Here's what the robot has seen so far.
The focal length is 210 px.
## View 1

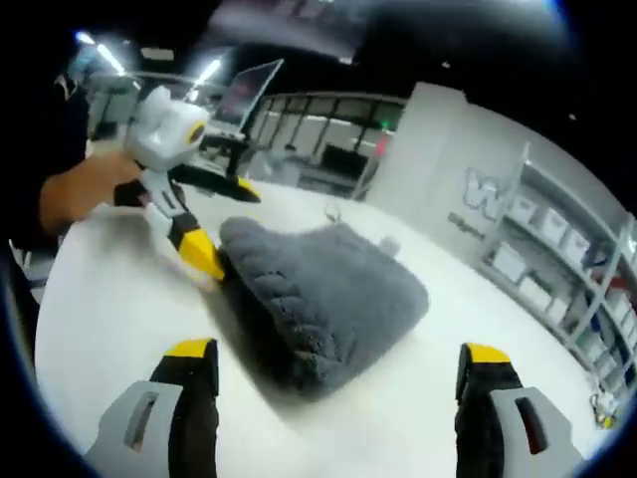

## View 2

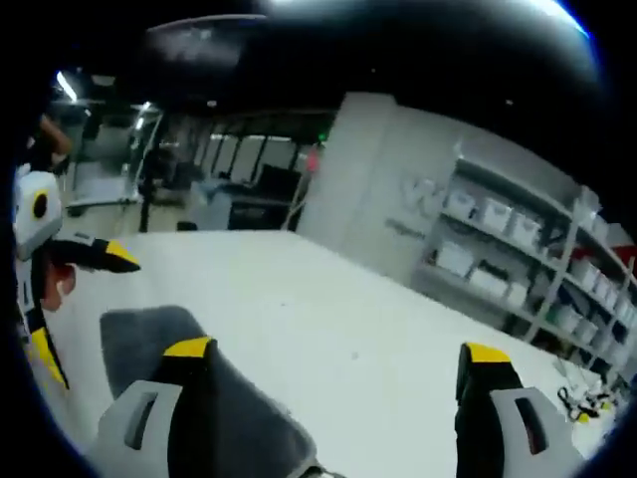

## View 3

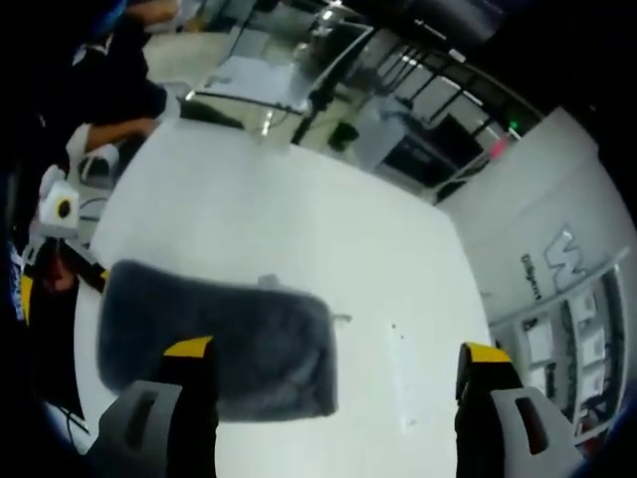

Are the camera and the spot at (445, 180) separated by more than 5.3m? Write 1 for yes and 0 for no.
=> 0
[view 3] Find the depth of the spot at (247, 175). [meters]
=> 0.39m.
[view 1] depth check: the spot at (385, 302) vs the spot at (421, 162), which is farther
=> The spot at (421, 162).
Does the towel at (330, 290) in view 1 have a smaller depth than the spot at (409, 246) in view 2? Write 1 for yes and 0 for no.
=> 1
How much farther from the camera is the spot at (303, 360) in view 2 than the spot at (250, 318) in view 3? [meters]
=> 0.08m.
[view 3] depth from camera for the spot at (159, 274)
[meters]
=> 0.21m.
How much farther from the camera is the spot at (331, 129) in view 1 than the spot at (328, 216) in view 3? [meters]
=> 3.57m.
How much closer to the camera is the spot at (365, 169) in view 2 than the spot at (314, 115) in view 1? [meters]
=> 1.62m.
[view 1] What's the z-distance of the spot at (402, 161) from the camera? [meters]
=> 2.54m.
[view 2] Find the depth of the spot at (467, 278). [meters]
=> 1.92m.
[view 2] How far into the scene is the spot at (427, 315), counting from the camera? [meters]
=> 0.67m.
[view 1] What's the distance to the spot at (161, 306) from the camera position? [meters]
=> 0.13m.
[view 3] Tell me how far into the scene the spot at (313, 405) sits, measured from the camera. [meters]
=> 0.24m.
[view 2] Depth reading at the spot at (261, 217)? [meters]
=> 2.53m.
